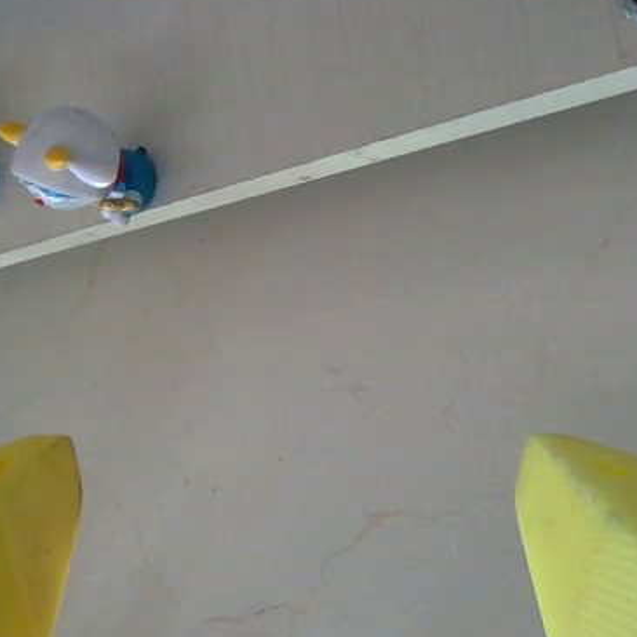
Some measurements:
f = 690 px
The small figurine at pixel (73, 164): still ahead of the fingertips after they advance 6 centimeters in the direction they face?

yes

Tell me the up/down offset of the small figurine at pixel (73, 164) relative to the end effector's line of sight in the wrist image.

up 0.6 centimeters

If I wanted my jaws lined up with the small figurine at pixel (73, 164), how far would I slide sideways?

left 5.8 centimeters

